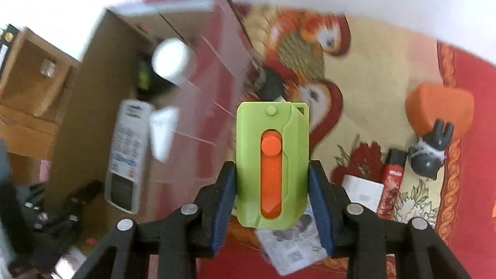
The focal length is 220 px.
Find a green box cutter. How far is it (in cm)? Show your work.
Location: (273, 167)
Edges: (236, 165), (308, 165)
Span in the image = 308 - 236 = 72 px
Real span: about 3.7 cm
Depth = focal length * real span / span in the image = 220 * 3.7 / 72 = 11.3 cm
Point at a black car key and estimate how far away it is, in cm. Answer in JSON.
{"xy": [271, 86], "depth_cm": 29.8}
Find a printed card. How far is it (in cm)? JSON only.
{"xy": [290, 247], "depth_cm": 23.8}
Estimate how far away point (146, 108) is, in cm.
32.0
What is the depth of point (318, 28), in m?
0.31
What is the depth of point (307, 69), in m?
0.29
